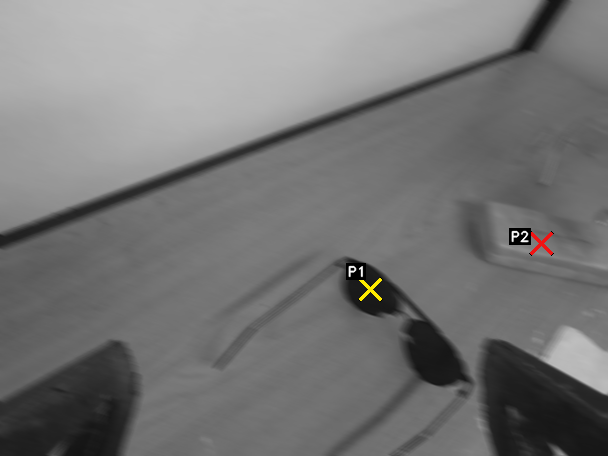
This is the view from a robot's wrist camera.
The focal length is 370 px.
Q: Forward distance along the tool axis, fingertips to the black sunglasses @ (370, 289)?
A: Roughly 21.9 cm.
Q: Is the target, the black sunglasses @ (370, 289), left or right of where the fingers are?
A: Right.
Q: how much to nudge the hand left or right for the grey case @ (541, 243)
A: Right 26.0 cm.
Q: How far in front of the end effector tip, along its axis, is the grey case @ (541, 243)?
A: Roughly 29.3 cm.
